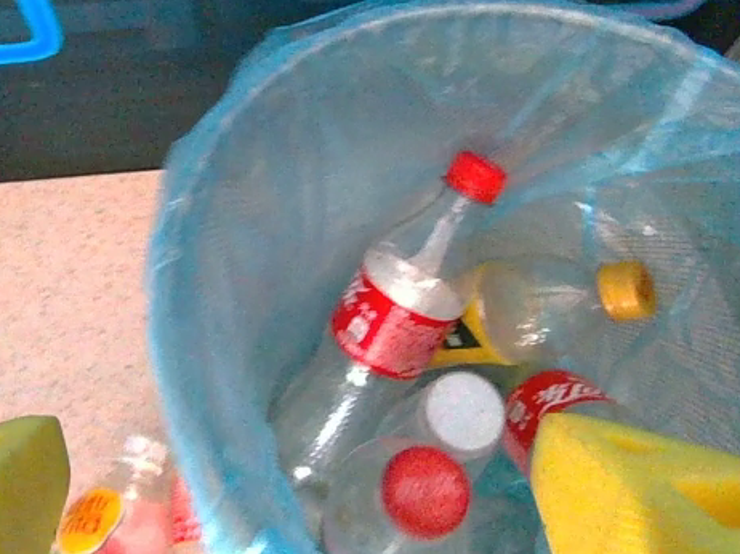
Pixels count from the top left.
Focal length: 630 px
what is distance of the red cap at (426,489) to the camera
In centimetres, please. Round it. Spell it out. Twenty-one centimetres.
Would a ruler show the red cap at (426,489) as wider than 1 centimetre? Yes.
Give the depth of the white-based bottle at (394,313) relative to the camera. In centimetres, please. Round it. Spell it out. Thirty-four centimetres.
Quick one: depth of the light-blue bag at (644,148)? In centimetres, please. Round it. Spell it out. Twenty-eight centimetres.
